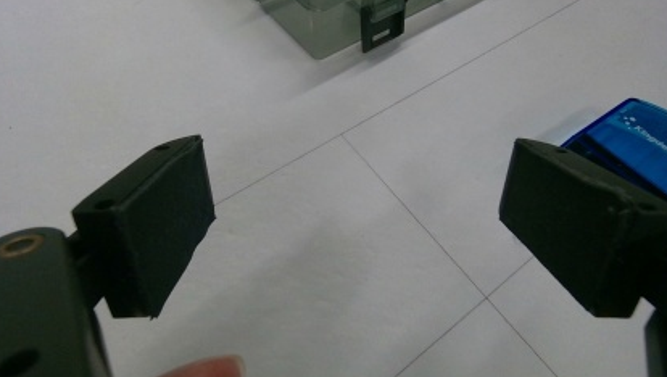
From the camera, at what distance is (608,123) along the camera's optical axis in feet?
0.48

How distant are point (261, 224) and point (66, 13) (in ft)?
0.62

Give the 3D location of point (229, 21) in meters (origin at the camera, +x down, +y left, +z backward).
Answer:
(-0.099, 0.062, -0.208)

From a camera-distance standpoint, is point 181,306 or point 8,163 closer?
point 181,306

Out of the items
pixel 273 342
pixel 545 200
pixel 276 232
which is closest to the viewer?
pixel 545 200

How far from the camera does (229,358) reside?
0.12 meters

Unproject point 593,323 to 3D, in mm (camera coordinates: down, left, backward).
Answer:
(50, -96, -127)

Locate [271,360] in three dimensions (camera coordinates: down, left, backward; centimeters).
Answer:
(5.9, 2.1, -12.0)

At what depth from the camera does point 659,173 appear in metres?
0.13

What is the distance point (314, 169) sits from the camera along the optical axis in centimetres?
15.8

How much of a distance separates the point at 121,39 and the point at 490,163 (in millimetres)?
210

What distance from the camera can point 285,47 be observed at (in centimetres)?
19.7

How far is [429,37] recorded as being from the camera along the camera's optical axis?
20.1cm

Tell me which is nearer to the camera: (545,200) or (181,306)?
(545,200)

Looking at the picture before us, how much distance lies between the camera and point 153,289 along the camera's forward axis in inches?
2.84

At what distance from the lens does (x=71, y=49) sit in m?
0.19

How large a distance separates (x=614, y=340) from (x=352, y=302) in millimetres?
95

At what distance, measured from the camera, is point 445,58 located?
193mm

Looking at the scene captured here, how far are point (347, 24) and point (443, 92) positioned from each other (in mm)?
61

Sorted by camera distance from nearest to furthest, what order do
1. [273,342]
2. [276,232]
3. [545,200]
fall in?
[545,200] < [273,342] < [276,232]

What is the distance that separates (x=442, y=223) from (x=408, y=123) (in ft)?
0.17

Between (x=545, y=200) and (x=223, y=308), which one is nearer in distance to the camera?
(x=545, y=200)

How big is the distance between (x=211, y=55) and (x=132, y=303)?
15.9 cm
